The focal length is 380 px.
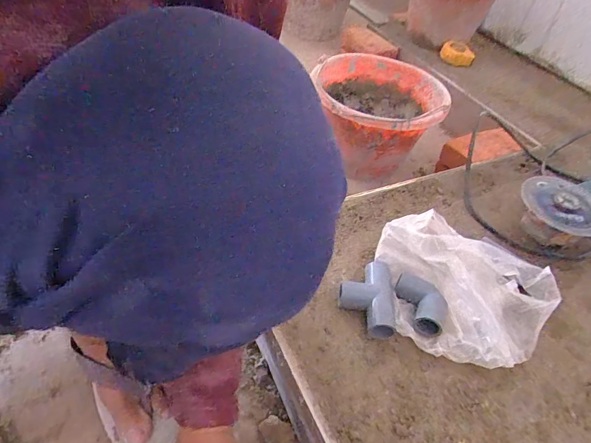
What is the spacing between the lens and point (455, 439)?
33.6 cm

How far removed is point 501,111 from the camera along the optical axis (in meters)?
0.76

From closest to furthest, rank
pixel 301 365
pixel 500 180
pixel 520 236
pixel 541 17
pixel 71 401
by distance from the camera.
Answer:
pixel 301 365
pixel 71 401
pixel 520 236
pixel 500 180
pixel 541 17

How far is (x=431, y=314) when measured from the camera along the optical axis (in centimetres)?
39.7

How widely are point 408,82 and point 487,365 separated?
51.6 centimetres

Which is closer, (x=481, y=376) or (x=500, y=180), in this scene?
(x=481, y=376)

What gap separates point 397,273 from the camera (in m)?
0.44

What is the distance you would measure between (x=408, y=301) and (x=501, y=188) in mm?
262

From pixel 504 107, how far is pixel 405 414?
0.65 meters

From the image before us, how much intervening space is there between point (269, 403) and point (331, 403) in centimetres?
10.7

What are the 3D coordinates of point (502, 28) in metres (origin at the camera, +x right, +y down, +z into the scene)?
(0.494, -0.461, 0.912)

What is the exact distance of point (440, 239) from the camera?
42.2 cm

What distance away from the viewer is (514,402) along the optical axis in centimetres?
36.1

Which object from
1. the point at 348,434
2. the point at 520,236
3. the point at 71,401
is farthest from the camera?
the point at 520,236

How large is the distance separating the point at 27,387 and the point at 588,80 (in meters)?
1.04

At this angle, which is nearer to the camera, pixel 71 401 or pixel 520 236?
pixel 71 401

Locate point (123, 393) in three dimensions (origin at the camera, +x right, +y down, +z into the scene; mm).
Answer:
(-173, 173, 383)

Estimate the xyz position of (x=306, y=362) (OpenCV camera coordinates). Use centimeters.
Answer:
(1.1, 13.6, 37.1)

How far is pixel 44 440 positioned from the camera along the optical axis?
1.250ft

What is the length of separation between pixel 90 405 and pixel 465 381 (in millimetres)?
387

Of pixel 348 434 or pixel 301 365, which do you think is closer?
pixel 348 434

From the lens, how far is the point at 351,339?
0.39 metres

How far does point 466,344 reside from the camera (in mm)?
377
